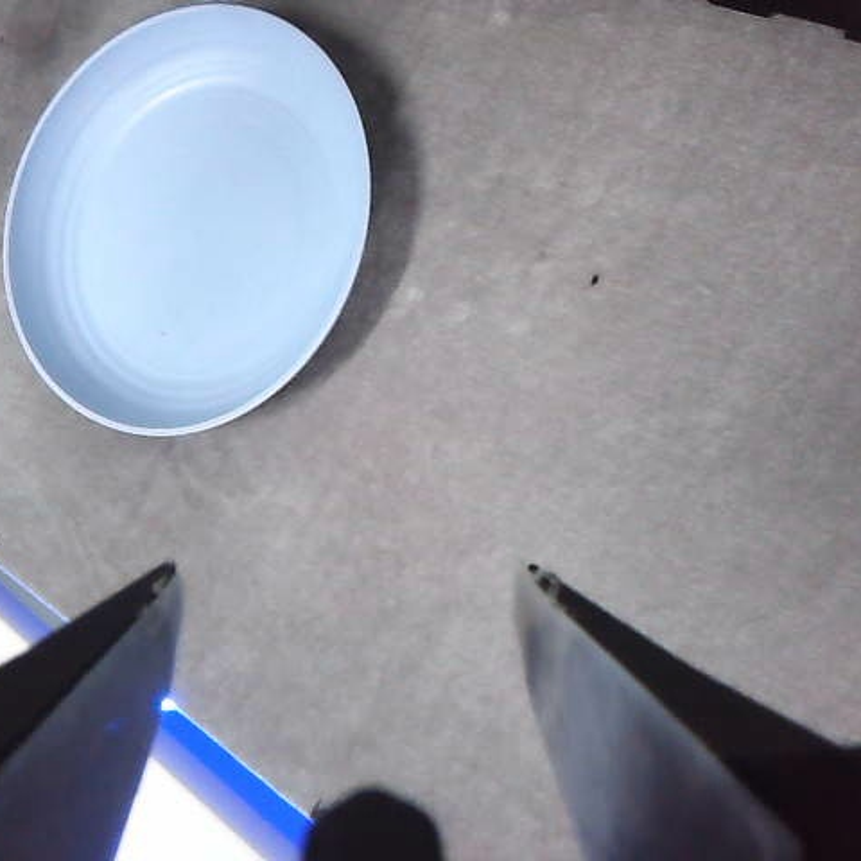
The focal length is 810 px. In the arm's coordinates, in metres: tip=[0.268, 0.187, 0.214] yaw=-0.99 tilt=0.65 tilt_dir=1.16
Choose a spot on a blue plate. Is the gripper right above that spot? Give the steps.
Blue plate: pixel (191, 216)
Where the gripper would land: (552, 570)
Gap right in the image ≈ -0.168 m
Gap up in the image ≈ 0.168 m
Image right, in the arm's axes = (cos(yaw), sin(yaw)) = (cos(-0.99), sin(-0.99)) = (0.549, -0.836)
Image up, in the arm's axes = (-sin(yaw), cos(yaw)) = (0.836, 0.549)
Move = gap right × image right + gap up × image up = -0.168 × (0.549, -0.836) + 0.168 × (0.836, 0.549) = (0.048, 0.233) m
Goal = tip + move = (0.268, 0.187) + (0.048, 0.233) = (0.316, 0.420) m
Length of the move = √(0.048² + 0.233²) = 0.238 m
Lined up (within 0.02 m)? 0.238 ≥ 0.02, so no
